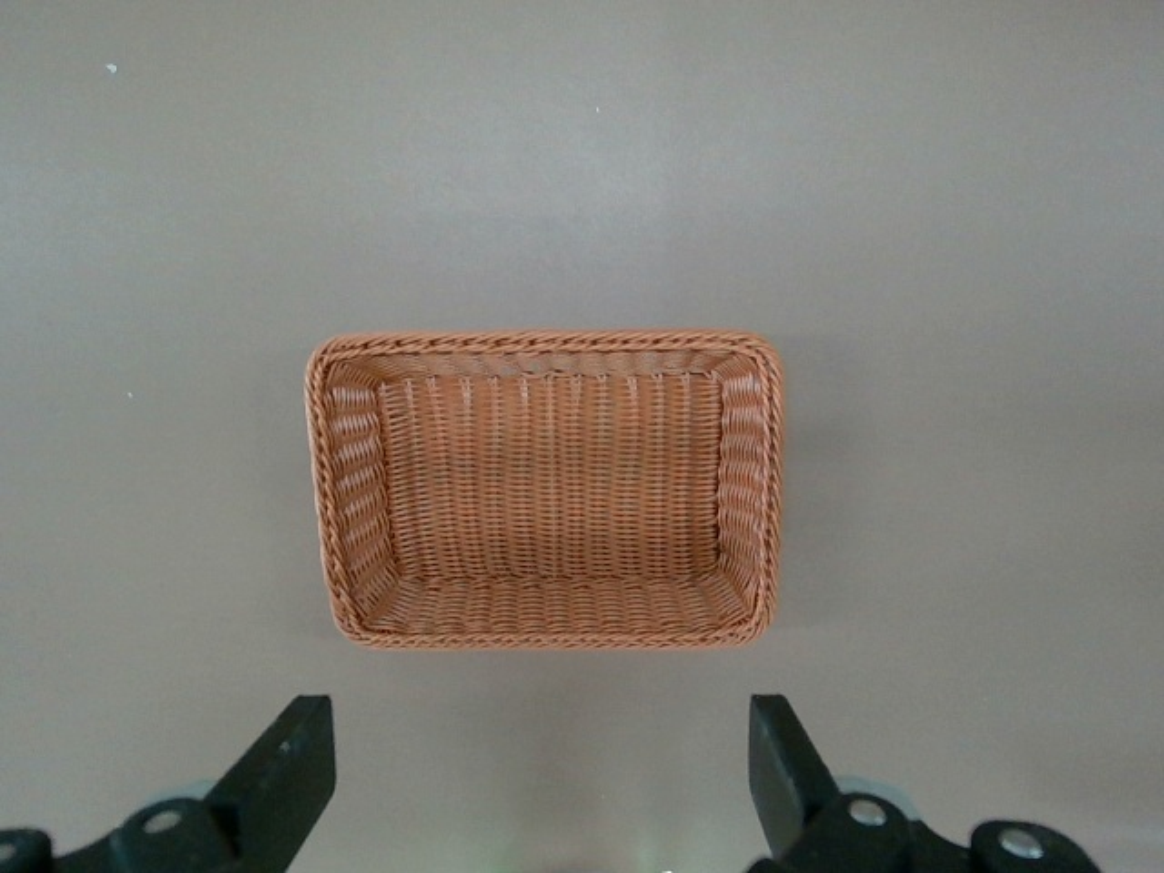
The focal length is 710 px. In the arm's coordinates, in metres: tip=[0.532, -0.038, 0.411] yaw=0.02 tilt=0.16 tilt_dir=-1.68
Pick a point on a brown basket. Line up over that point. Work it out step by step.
Brown basket: at (528, 490)
Where the gripper would land: (584, 397)
Offset right in the picture ≈ -0.048 m
Offset up in the picture ≈ -0.075 m
Picture right, in the arm's axes = (cos(yaw), sin(yaw)) = (cos(0.02), sin(0.02)) = (1.000, 0.020)
Picture up, in the arm's axes = (-sin(yaw), cos(yaw)) = (-0.020, 1.000)
Move = offset right × picture right + offset up × picture up = -0.048 × (1.000, 0.020) + (-0.075) × (-0.020, 1.000) = (-0.046, -0.076) m
New position = tip + move = (0.532, -0.038) + (-0.046, -0.076) = (0.486, -0.114) m
Length of the move = √((-0.046)² + (-0.076)²) = 0.089 m
Lined up before moving (within 0.02 m)? 0.089 ≥ 0.02, so no
